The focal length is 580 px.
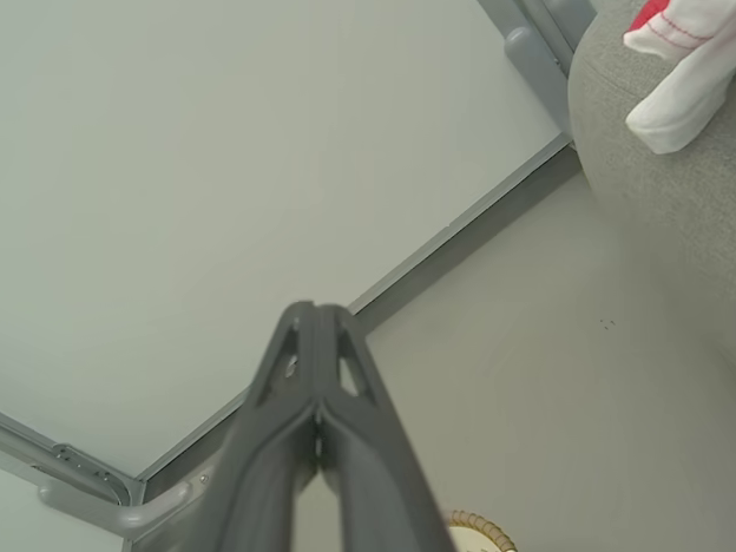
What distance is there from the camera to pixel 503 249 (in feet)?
2.851

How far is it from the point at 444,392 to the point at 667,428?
27.5 cm

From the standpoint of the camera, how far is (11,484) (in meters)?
0.804

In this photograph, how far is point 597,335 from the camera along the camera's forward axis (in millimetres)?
673

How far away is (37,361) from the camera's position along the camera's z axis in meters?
0.856

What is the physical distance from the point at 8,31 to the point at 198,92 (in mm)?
227

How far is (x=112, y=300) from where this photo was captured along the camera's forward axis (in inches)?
32.43

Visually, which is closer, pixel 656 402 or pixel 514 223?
pixel 656 402

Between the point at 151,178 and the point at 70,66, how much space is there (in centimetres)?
16.6

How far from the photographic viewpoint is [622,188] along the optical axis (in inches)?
15.39

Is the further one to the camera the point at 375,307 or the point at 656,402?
the point at 375,307

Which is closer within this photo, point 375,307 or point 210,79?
point 210,79

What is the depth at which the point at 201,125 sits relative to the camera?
71.5 cm

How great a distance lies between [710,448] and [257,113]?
23.26 inches

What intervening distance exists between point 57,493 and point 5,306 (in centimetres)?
30.2

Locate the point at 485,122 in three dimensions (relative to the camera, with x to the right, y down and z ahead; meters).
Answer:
(0.152, -0.202, 0.780)

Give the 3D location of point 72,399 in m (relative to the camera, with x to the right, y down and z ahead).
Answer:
(-0.490, 0.207, 0.909)

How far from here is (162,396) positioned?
3.080 ft

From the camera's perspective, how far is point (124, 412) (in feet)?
3.090

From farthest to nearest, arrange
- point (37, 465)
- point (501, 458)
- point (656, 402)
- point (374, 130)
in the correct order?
point (37, 465) > point (374, 130) > point (501, 458) > point (656, 402)

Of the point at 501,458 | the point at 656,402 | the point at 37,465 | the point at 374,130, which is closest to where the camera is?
the point at 656,402

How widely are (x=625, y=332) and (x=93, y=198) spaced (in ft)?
2.191

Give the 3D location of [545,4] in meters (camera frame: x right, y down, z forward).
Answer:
(0.210, -0.325, 0.711)
